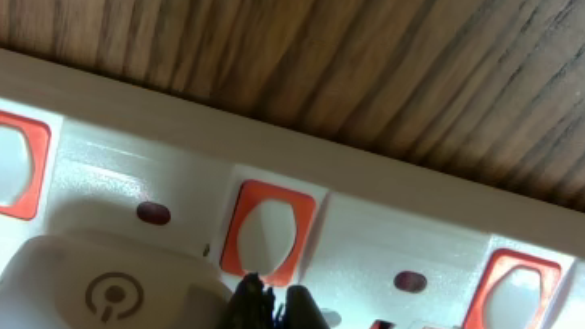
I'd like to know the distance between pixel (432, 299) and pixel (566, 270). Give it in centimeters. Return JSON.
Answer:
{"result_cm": 2.9}
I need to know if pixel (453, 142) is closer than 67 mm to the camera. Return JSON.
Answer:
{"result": false}
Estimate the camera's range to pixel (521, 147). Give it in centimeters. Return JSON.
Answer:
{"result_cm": 11.7}
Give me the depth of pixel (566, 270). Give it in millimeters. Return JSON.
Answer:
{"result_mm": 112}
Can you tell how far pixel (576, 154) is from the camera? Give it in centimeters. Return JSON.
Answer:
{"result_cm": 11.7}
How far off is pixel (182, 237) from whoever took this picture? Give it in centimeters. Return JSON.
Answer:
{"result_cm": 10.8}
